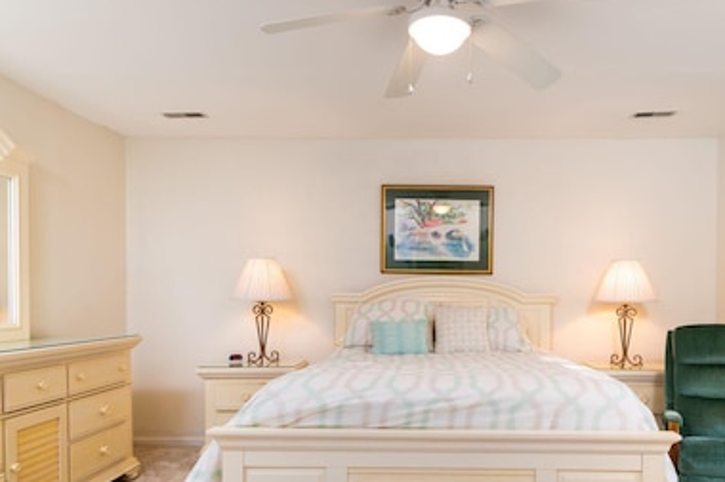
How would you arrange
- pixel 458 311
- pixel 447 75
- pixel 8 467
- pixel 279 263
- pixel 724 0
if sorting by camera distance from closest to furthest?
1. pixel 724 0
2. pixel 8 467
3. pixel 447 75
4. pixel 458 311
5. pixel 279 263

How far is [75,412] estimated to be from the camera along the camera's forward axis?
123 inches

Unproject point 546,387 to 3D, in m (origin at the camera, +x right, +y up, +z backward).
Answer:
(0.76, -0.61, -2.07)

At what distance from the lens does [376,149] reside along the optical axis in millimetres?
4415

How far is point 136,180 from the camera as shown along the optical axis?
469 cm

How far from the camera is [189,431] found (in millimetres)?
4391

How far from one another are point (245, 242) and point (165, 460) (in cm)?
174

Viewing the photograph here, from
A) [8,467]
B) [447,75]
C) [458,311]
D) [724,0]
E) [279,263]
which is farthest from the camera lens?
[279,263]

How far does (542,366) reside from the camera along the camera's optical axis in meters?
2.60

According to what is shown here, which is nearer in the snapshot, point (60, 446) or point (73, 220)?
point (60, 446)

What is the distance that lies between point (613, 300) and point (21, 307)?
3825mm

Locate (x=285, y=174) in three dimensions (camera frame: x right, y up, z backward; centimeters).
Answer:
(-58, 51, -450)

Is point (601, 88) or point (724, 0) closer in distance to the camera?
point (724, 0)

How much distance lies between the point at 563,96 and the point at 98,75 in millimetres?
2742

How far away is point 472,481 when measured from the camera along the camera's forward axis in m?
1.95

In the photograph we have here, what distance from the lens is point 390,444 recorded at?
6.56ft

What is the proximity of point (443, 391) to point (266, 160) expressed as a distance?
292cm

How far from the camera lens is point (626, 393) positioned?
204 centimetres

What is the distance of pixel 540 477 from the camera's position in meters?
1.90

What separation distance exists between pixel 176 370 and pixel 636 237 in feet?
12.6

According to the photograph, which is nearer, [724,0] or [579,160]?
[724,0]

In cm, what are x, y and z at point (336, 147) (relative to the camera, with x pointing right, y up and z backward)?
(-17, 72, -446)

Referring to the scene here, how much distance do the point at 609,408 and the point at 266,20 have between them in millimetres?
2294
